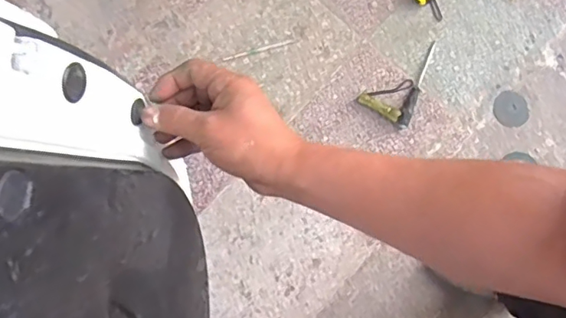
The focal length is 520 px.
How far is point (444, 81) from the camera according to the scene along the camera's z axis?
1317 mm

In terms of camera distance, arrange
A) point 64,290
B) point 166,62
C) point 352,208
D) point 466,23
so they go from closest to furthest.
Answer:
point 64,290, point 352,208, point 466,23, point 166,62

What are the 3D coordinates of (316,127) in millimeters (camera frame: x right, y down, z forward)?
(93, -85, 1377)

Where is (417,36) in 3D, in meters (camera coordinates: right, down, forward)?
(0.365, -0.333, 1.346)

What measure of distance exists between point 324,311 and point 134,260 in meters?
0.991

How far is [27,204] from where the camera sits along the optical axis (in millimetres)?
300

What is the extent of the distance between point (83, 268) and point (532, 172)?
308 millimetres

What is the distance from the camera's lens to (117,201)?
1.313 feet

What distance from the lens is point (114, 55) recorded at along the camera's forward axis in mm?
1472

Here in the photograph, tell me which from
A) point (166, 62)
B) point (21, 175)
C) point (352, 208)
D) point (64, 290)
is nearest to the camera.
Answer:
point (21, 175)

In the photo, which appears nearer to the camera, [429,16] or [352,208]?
[352,208]

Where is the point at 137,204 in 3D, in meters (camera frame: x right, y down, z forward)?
(-0.107, 0.033, 0.429)

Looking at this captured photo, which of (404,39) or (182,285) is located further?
(404,39)

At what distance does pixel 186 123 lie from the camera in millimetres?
468

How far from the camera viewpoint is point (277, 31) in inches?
55.77

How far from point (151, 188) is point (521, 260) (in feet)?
0.964

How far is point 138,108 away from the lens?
48.1 cm

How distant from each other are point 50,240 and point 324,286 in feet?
3.544

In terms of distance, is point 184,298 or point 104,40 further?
point 104,40

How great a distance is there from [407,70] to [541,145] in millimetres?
406

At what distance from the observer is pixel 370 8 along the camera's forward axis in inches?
54.27

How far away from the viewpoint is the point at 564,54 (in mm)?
1266

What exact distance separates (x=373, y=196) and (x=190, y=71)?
0.657 ft
